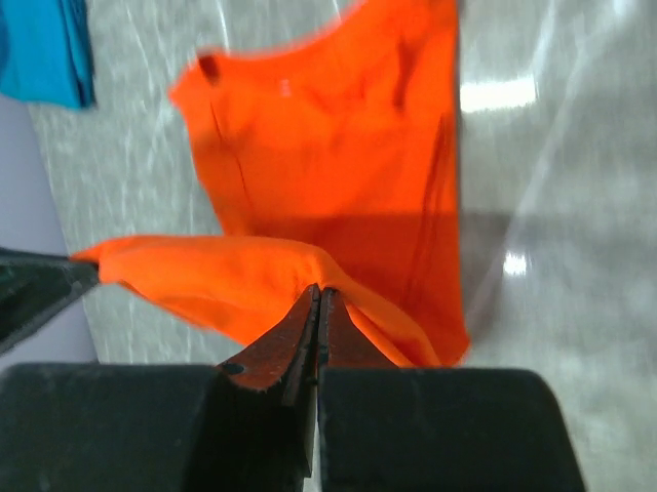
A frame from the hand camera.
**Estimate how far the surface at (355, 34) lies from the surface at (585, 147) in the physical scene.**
0.143 m

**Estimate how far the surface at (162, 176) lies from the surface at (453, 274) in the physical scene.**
0.328 m

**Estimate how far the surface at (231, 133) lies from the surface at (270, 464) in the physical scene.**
0.307 m

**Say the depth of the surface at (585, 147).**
0.199 m

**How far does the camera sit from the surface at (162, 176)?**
0.431 m

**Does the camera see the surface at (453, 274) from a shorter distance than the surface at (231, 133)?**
Yep

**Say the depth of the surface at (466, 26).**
0.216 m

